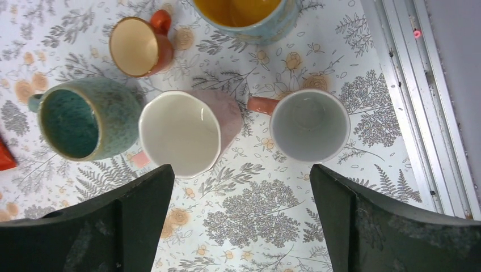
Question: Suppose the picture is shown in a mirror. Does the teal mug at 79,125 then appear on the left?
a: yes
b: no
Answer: b

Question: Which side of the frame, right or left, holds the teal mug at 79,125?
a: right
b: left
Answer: b

